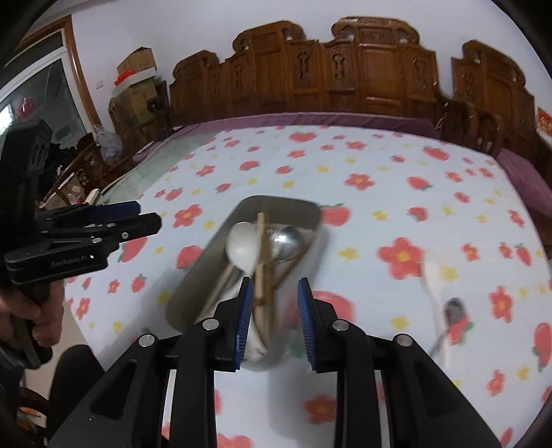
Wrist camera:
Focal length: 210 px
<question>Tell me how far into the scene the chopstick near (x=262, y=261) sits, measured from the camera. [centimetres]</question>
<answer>About 25.5 cm.</answer>
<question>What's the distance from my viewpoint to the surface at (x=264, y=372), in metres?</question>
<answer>About 0.184 m.</answer>
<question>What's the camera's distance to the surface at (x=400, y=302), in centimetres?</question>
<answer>About 20.5 cm.</answer>
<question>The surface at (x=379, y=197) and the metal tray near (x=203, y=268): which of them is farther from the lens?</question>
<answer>The surface at (x=379, y=197).</answer>
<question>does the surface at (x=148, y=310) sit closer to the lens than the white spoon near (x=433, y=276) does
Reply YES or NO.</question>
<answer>NO.</answer>
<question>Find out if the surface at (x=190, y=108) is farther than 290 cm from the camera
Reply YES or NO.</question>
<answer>NO.</answer>
